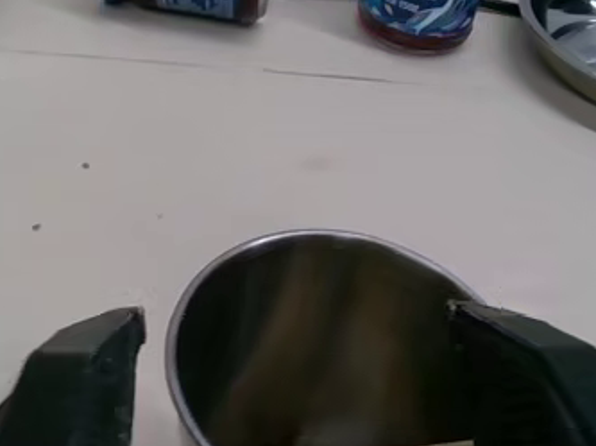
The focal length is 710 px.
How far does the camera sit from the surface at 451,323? 11.1 centimetres
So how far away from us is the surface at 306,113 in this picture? 32.4 centimetres
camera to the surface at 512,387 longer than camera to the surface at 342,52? no
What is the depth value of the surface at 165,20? 36.2 centimetres
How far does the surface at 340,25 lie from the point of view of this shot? 38.3 centimetres
